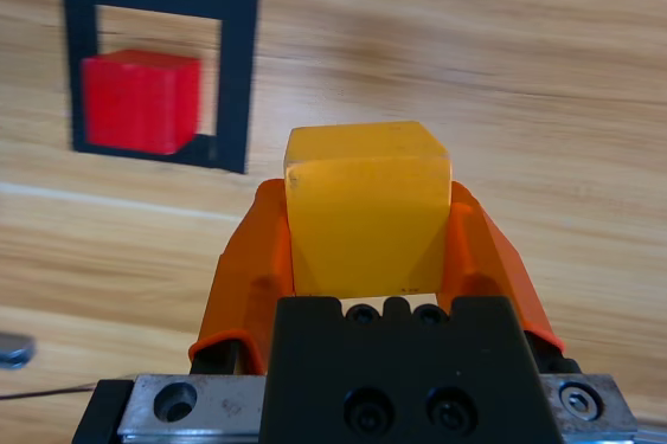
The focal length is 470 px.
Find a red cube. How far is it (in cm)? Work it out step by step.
Location: (138, 101)
Edges: (84, 102), (201, 102)
Size in pixels = 201 - 84 = 117 px
Physical size ~ 5.6 cm
Depth = focal length * physical size / size in pixels = 470 * 5.6 / 117 = 22.5 cm
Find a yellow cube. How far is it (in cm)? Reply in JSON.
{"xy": [366, 197], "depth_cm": 11.5}
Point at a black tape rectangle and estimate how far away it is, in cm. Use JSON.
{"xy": [238, 78], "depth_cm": 24.5}
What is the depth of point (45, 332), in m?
0.312
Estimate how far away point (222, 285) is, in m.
0.098
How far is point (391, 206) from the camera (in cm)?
11.6
